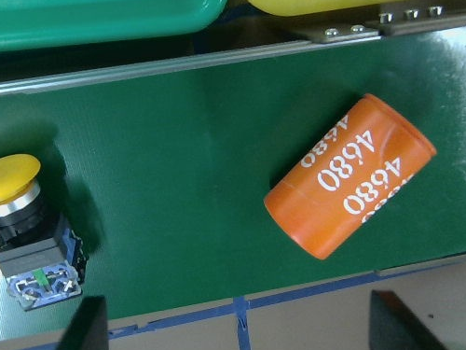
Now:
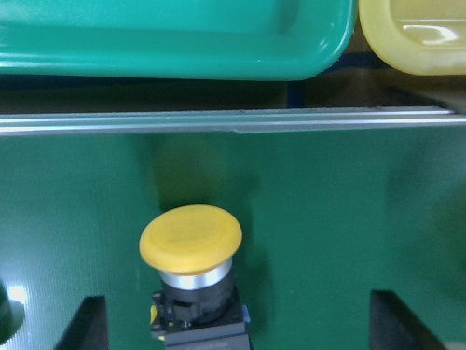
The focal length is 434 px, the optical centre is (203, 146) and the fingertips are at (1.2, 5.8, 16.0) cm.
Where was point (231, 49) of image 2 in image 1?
[133, 14]
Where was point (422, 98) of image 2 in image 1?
[295, 34]
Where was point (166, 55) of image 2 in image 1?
[80, 25]
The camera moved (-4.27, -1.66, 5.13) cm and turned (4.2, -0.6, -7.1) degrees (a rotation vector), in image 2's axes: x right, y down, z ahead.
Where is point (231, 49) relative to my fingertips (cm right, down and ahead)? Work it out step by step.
In image 1: (133, 14)
Lens distortion: small
Corrected for the turn = (133, 14) rotated by (-4.2, 0.6, 7.1) degrees = (154, 41)
Disparity in x = 154 − 231 = -77 px
Pixels from centre = 154 − 203 = -49 px
Depth = (focal length × move right − pixels from centre × move ahead) ÷ disparity = (434 × (-4.27) − (-49) × 5.13) ÷ (-77) = (-1853.18 − (-251.37)) ÷ (-77) = -1601.81 ÷ (-77) = 20.8 cm
Right of the camera = (x − centre x) × depth ÷ focal length = (231 − 203) × 20.8 ÷ 434 = 1.3 cm
Down from the camera = (y − centre y) × depth ÷ focal length = (49 − 146) × 20.8 ÷ 434 = -4.6 cm
Offset = (right, down, depth) − fingertips = (1.3, -4.6, 20.8) − (1.2, 5.8, 16.0) = (0.1, -10.4, 4.8) cm
Would closing now pinch that exact spot? no
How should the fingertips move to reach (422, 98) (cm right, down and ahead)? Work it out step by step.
In image 1: (295, 34)
Lens distortion: small
Corrected for the turn = (295, 34) rotated by (-4.2, 0.6, 7.1) degrees = (309, 79)
Disparity in x = 309 − 422 = -113 px
Pixels from centre = 309 − 203 = 106 px
Depth = (focal length × move right − pixels from centre × move ahead) ÷ disparity = (434 × (-4.27) − 106 × 5.13) ÷ (-113) = (-1853.18 − 543.78) ÷ (-113) = -2396.96 ÷ (-113) = 21.2 cm
Right of the camera = (x − centre x) × depth ÷ focal length = (422 − 203) × 21.2 ÷ 434 = 10.7 cm
Down from the camera = (y − centre y) × depth ÷ focal length = (98 − 146) × 21.2 ÷ 434 = -2.3 cm
Offset = (right, down, depth) − fingertips = (10.7, -2.3, 21.2) − (1.2, 5.8, 16.0) = (9.5, -8.1, 5.2) cm
Would closing now pinch that exact spot? no
